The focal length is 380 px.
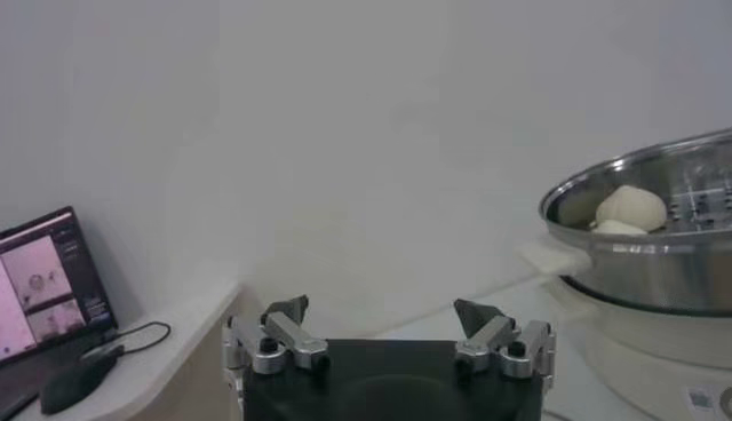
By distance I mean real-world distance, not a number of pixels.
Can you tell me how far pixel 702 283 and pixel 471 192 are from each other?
16.44 inches

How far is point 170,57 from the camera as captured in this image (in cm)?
65.6

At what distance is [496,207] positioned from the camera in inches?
27.57

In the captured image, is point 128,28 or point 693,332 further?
point 128,28

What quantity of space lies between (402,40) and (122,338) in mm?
706

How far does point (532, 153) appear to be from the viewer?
67.9 cm

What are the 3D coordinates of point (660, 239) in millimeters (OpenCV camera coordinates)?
(238, 23, 302)

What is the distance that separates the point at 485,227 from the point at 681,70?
0.426 m

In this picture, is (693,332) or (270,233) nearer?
(693,332)

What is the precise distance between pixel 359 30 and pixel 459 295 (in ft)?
1.707

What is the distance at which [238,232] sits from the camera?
0.719 metres

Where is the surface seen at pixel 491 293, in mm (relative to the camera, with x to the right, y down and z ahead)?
(238, 157, 725)

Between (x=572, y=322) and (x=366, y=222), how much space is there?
39.7 centimetres

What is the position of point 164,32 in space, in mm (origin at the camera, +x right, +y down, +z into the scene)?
(-354, -311, 648)

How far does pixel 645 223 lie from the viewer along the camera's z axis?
0.440 m

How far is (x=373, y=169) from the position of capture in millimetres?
690

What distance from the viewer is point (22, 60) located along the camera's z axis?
2.168 ft

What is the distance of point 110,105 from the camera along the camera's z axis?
674mm

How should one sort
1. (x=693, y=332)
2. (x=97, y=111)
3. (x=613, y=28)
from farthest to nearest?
(x=97, y=111) > (x=613, y=28) > (x=693, y=332)

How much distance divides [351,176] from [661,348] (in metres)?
0.499

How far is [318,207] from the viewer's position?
0.706 m

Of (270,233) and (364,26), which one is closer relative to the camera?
(364,26)

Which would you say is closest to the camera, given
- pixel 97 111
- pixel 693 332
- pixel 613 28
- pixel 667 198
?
pixel 693 332
